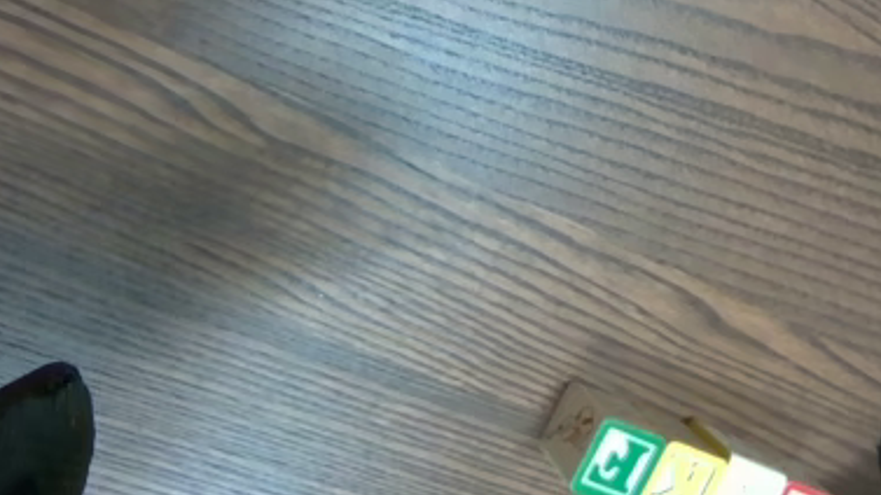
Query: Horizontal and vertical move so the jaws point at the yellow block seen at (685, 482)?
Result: 7.8cm right / 16.5cm down
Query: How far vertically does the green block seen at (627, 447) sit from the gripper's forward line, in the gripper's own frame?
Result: 14.5cm down
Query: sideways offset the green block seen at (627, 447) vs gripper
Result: 5.4cm right
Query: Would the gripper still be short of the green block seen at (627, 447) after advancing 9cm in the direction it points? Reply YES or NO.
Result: YES
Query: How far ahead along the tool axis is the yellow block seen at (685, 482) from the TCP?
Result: 12.6cm
